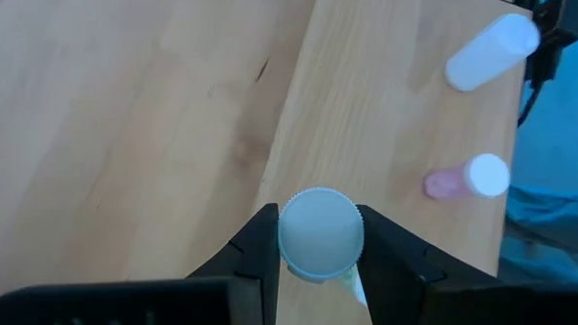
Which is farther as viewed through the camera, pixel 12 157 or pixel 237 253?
pixel 12 157

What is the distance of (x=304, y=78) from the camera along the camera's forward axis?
25.7cm

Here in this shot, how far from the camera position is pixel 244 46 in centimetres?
30.6

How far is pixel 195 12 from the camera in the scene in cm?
30.6

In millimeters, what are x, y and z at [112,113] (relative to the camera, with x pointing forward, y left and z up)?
(279, 156, 43)

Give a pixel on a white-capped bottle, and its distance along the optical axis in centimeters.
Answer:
(319,232), 9.3 centimeters

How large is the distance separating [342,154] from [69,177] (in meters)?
0.229

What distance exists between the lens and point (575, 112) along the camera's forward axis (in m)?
1.310

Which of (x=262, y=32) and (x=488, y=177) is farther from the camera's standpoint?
(x=262, y=32)

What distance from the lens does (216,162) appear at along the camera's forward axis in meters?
0.282

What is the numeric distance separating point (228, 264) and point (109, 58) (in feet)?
0.963

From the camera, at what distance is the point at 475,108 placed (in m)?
0.270

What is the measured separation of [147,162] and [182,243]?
7.7cm

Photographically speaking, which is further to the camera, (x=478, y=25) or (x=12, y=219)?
(x=478, y=25)

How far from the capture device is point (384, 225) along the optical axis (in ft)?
0.284

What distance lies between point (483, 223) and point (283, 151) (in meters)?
0.171

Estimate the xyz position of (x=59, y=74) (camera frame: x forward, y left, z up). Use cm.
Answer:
(28.0, 20.4, 7.8)

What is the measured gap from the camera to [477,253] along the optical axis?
24.5cm
